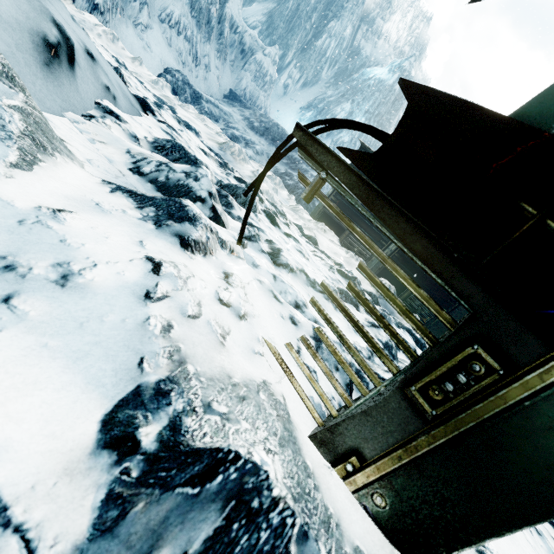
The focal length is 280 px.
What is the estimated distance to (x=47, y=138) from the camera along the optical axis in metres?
1.15

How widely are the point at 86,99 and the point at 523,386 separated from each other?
9.82 feet

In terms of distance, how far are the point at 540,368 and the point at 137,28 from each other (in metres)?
21.8

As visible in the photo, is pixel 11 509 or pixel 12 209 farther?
pixel 12 209

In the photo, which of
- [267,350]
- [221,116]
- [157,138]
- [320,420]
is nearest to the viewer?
[320,420]

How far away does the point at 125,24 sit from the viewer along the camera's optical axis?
14.6 metres

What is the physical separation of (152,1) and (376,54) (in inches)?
1409

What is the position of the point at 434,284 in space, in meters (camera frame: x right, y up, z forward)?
(6.43, -0.30, 11.33)

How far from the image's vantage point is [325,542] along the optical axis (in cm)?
60

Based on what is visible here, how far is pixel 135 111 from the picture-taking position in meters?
3.19

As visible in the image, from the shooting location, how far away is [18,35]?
1.55 metres

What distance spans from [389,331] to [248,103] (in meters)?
28.9

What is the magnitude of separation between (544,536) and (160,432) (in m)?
2.41

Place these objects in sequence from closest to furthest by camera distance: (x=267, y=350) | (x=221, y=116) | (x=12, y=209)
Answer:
(x=12, y=209)
(x=267, y=350)
(x=221, y=116)

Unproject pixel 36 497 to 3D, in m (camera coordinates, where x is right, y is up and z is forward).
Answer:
(-0.36, -0.33, 0.41)

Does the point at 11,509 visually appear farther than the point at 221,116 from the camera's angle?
No

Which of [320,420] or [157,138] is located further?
[157,138]

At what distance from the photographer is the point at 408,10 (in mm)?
40625

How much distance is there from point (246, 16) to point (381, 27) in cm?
1937

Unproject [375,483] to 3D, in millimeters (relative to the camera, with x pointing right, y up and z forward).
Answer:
(278, -585, 785)

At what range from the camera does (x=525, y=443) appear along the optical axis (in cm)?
61

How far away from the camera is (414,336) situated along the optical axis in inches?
262

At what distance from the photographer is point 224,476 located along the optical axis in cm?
47
